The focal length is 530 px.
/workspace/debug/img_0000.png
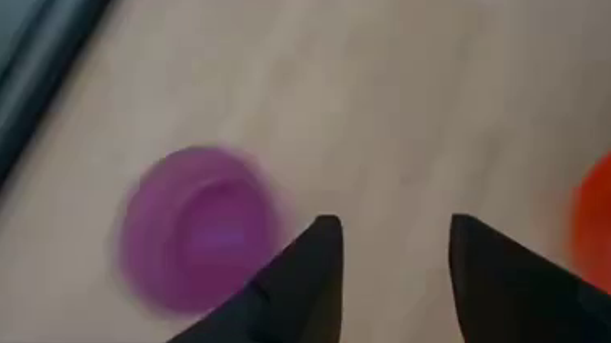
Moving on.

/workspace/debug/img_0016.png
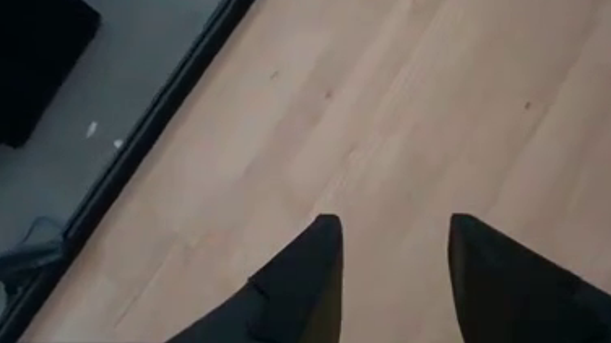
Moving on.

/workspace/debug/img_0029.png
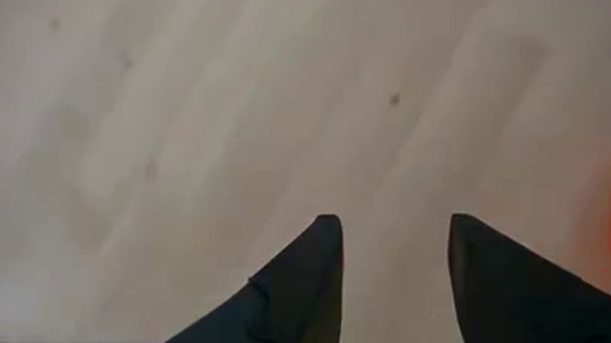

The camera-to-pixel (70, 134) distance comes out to 35.5 centimetres.
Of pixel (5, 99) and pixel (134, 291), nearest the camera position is pixel (134, 291).
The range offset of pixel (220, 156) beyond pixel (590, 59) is 6.4 centimetres.
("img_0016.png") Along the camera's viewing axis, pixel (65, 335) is 53.0 centimetres out.
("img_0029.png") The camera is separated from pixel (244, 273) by 29.4 centimetres.
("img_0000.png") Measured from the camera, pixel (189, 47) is 47.4 centimetres away.
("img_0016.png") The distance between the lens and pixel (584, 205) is 33.8 centimetres.
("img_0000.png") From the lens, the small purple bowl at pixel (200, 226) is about 41.5 centimetres away.
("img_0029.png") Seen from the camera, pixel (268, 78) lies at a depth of 31.1 centimetres.
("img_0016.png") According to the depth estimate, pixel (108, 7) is 215.0 centimetres from the camera.
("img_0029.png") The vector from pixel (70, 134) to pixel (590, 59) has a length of 31.4 centimetres.
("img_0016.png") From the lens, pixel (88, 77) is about 202.5 centimetres away.
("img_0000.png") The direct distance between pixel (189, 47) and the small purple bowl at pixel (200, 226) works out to 16.5 centimetres.
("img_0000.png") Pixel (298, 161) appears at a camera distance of 40.9 centimetres.
